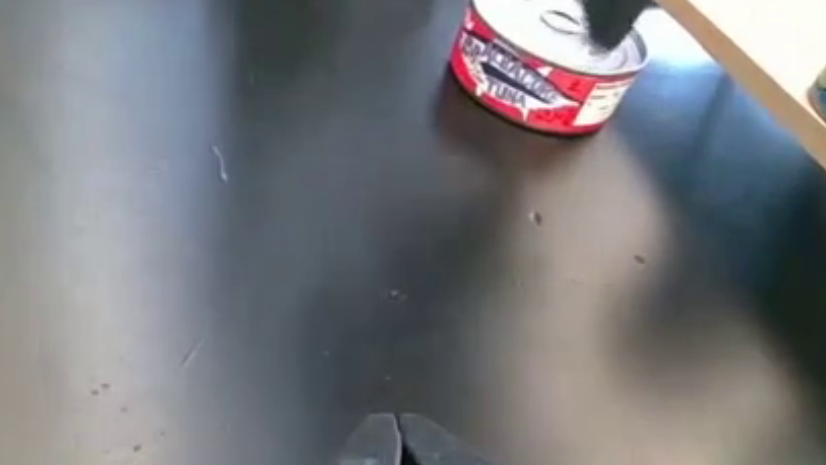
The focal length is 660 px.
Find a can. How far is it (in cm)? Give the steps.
Pixel: (534, 72)
Opposite edges: (467, 6), (616, 104)
Size in pixels = √((616 - 467)² + (104 - 6)²) = 178 px
Real size ≈ 8.2 cm
Depth = focal length × real size / size in pixels = 660 × 8.2 / 178 = 30.4 cm
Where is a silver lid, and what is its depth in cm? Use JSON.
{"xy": [524, 3], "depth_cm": 30.9}
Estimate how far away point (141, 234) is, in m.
0.212
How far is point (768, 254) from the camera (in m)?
0.279
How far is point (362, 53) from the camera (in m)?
0.314
